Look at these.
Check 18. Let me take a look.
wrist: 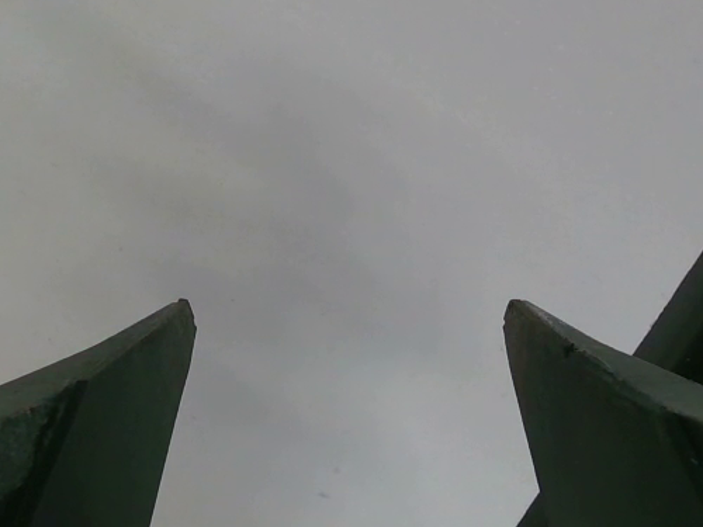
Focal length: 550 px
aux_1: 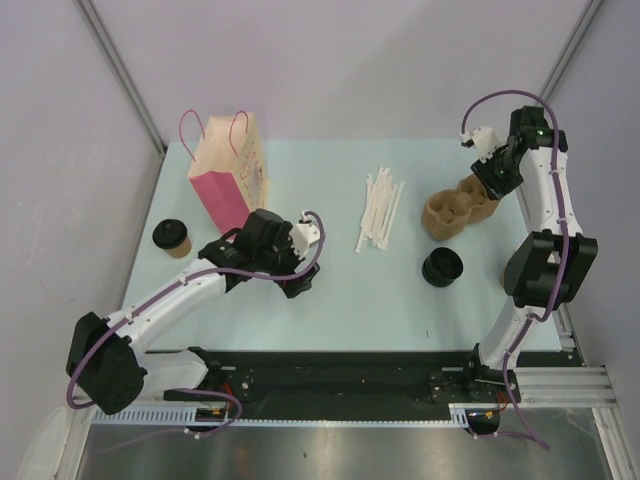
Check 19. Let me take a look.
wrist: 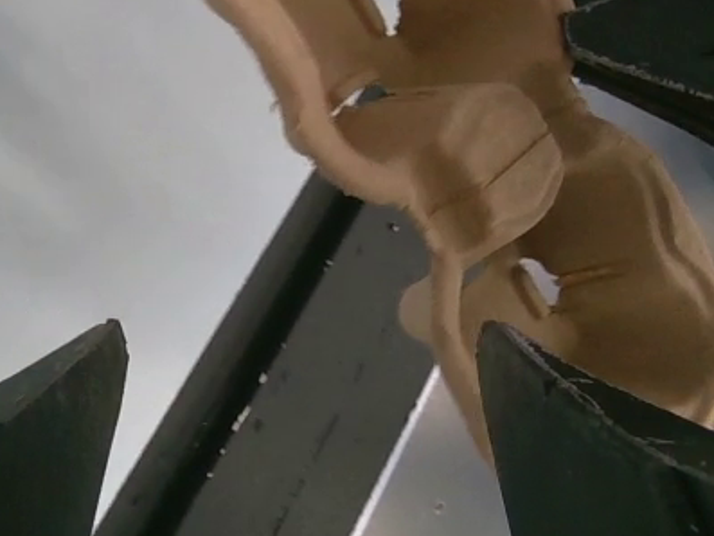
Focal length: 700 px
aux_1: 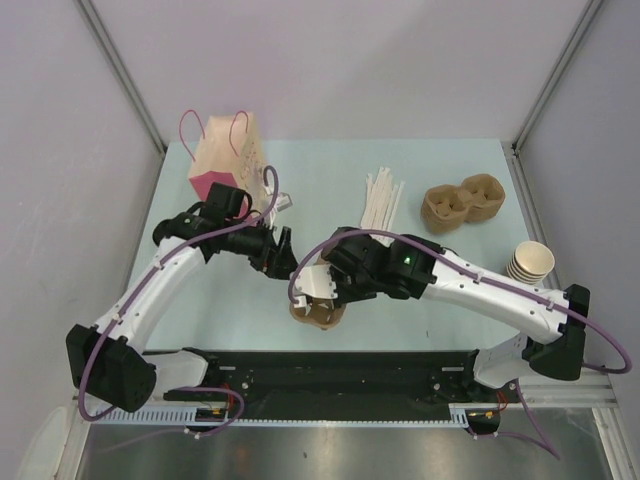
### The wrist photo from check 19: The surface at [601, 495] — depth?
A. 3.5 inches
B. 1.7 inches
A

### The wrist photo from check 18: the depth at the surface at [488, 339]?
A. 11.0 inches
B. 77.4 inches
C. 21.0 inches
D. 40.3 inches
A

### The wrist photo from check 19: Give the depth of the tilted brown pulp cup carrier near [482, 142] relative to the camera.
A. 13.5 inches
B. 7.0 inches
B

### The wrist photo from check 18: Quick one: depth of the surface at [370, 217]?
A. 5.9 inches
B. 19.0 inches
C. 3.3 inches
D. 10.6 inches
D

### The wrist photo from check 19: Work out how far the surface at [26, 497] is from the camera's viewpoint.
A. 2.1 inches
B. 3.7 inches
B

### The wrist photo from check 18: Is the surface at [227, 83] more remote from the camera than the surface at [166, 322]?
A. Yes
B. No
A

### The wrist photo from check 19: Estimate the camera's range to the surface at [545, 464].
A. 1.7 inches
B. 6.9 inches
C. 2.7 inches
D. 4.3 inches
D

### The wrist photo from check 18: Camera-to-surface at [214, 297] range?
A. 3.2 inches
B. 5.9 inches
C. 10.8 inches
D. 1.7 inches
C

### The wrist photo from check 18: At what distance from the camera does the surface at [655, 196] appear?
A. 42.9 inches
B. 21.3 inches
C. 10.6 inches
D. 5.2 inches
C

